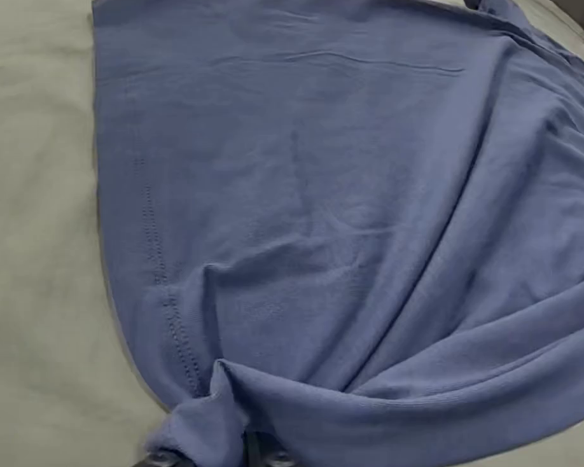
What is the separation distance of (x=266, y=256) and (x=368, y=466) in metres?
0.087

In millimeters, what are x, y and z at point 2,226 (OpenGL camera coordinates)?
(-128, 7, -126)

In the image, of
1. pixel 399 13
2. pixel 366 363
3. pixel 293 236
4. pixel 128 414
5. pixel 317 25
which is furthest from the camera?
pixel 399 13

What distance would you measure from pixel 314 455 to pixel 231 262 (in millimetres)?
76

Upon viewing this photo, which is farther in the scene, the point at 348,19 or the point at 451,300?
the point at 348,19

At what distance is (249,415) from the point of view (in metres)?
0.106

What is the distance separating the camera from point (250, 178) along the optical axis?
166 millimetres

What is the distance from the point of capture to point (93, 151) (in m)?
0.156

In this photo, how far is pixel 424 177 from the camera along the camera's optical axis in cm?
18.5

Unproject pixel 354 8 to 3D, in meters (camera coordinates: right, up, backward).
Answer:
(0.061, 0.194, -0.276)

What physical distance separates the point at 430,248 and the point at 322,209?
5.2cm

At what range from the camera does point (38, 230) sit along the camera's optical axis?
0.129 meters

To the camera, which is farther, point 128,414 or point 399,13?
point 399,13

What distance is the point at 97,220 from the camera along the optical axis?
0.140m

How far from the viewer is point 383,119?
0.208 meters

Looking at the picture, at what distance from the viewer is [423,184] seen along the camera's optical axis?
0.598 ft

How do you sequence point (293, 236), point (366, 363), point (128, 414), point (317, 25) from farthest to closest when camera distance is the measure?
point (317, 25) → point (293, 236) → point (366, 363) → point (128, 414)

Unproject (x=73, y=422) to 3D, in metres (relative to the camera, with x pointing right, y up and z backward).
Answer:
(-0.076, -0.066, -0.098)

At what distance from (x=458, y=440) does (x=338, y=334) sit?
0.212 ft

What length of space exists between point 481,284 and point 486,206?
49mm

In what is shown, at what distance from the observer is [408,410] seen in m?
0.115

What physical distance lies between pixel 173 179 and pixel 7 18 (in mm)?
326

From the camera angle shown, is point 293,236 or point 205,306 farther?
point 293,236
